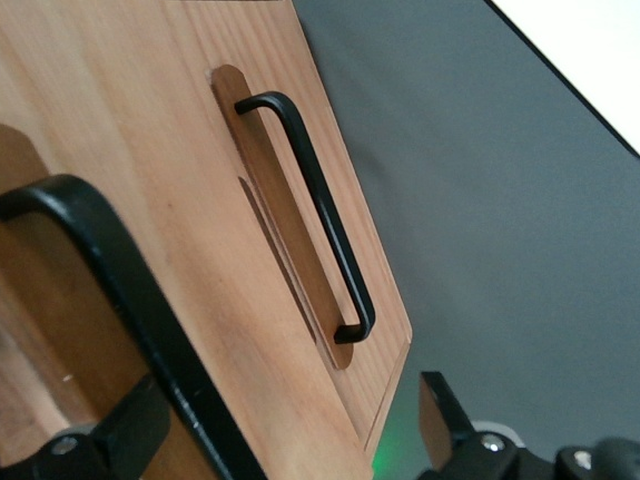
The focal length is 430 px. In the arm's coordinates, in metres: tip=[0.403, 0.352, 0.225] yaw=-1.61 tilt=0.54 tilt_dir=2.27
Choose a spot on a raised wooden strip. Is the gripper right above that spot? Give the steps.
Raised wooden strip: pixel (6, 165)
Where the gripper would land: (288, 379)
Gap right in the image: about -0.072 m
Gap up in the image: about 0.081 m
Image right, in the arm's axes = (cos(yaw), sin(yaw)) = (cos(-1.61), sin(-1.61)) = (-0.039, -0.999)
Image up, in the arm's axes = (-sin(yaw), cos(yaw)) = (0.999, -0.039)
Move = gap right * image right + gap up * image up = -0.072 * (-0.039, -0.999) + 0.081 * (0.999, -0.039) = (0.084, 0.069) m
Goal = tip + move = (0.403, 0.352) + (0.084, 0.069) = (0.487, 0.421) m
Distance to move = sqrt(0.084^2 + 0.069^2) = 0.109 m
Lined up (within 0.02 m)? 0.109 >= 0.02, so no
